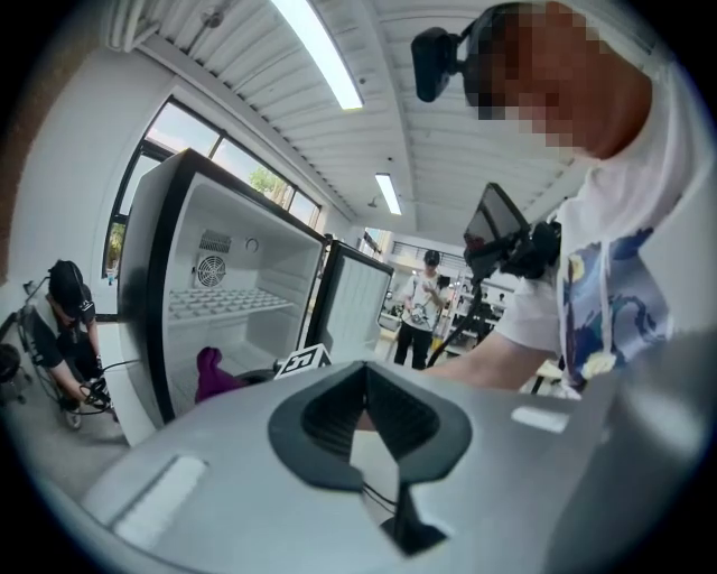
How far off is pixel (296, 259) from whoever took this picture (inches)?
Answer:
17.9 in
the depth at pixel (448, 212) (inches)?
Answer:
111.6 in
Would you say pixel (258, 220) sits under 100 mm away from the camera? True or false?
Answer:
False
